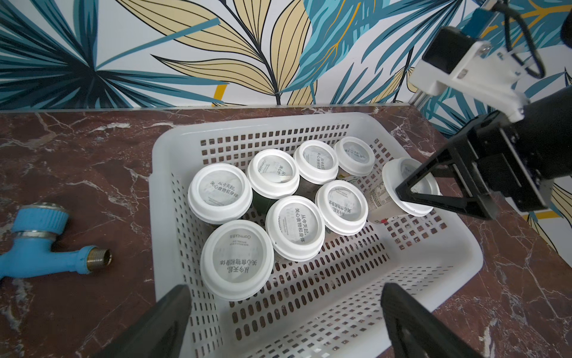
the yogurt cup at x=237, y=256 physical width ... 2.7 inches.
